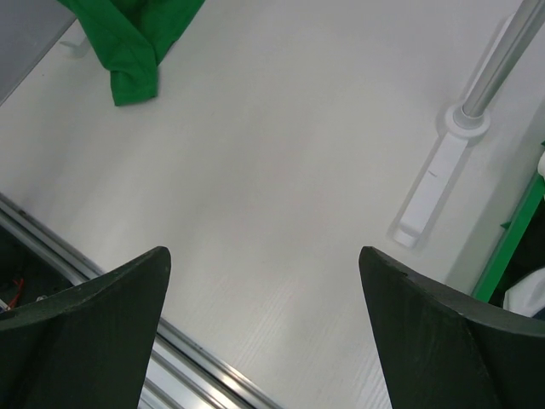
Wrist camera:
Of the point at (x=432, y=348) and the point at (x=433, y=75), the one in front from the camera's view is the point at (x=432, y=348).
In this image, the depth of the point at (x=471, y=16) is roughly 49.3 cm.
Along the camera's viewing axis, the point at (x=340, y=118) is 47.4 cm out.
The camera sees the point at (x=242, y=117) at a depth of 49.7 cm.
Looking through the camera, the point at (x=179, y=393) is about 39.6 cm away.
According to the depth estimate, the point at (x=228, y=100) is 51.0 cm from the camera.
